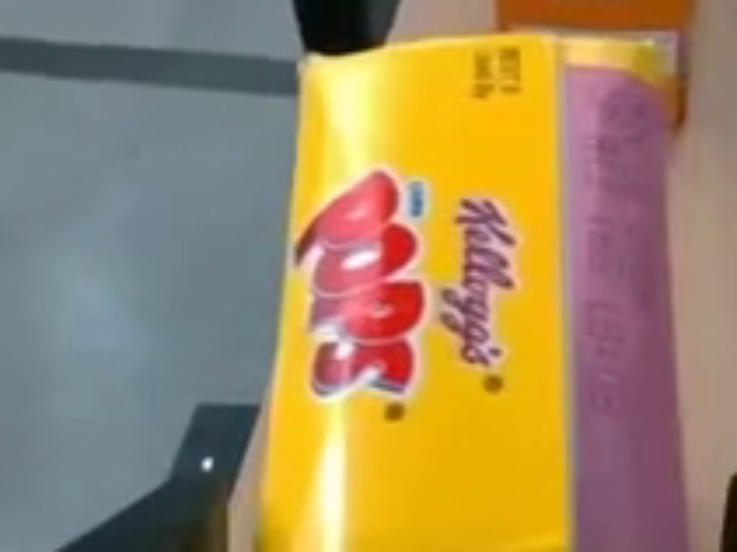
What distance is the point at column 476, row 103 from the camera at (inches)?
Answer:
about 4.4 inches
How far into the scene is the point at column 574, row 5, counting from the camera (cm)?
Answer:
about 23.6 centimetres
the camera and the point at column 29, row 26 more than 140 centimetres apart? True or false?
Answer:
true
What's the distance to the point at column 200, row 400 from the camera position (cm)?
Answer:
about 143.1 centimetres
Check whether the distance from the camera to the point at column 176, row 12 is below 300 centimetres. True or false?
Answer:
true
